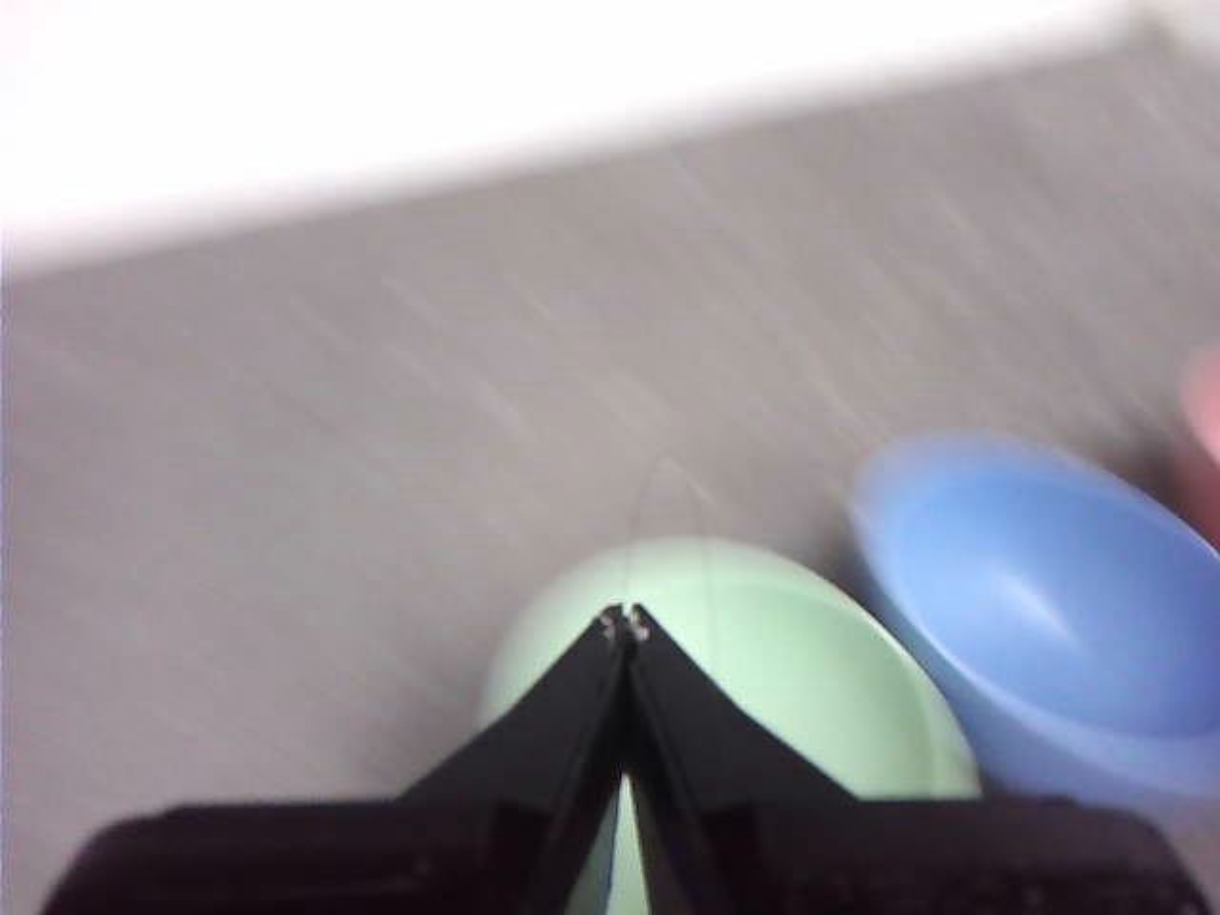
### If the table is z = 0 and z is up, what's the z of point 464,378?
Its height is 0.000 meters.

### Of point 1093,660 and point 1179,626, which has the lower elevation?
Point 1093,660 is lower.

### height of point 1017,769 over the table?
It's 0.061 meters up.

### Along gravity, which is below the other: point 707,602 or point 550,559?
Point 550,559 is lower.

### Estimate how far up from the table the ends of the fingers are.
The tips are 0.246 meters up.

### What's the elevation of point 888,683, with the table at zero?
Its height is 0.073 meters.

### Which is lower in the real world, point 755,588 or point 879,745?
Point 879,745 is lower.

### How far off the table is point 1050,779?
Its height is 0.065 meters.

